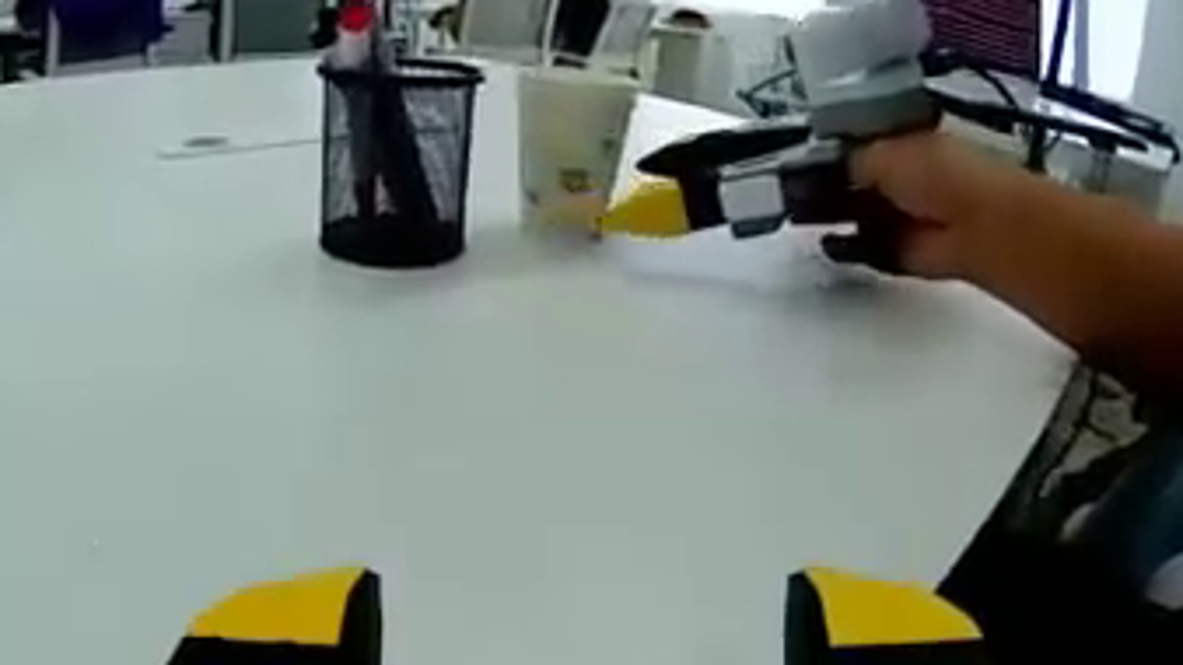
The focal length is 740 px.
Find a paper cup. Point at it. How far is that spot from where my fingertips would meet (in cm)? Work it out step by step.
Where the fingertips would meet: at (550, 544), depth ~ 12.4 cm
Paper cup: at (575, 113), depth ~ 41.1 cm
Forward = object depth - fingertip depth = 41.1 - 12.4 = 28.7 cm
Right of the fingertips ~ 0.9 cm
Down from the fingertips ~ -13.2 cm
Straight-line distance = sqrt(forward**2 + right**2 + down**2) = sqrt(28.7**2 + 0.9**2 + (-13.2)**2) = 31.6 cm
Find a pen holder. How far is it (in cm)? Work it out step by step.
Position in the image: (397, 124)
Opposite edges: (397, 268), (402, 61)
Apparent size = sqrt((402 - 397)**2 + (268 - 61)**2) = 207 px
True size ~ 10.4 cm
Distance = focal length * true size / apparent size = 740 * 10.4 / 207 = 37.2 cm
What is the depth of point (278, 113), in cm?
73.9
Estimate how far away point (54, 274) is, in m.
0.314
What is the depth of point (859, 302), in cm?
40.4
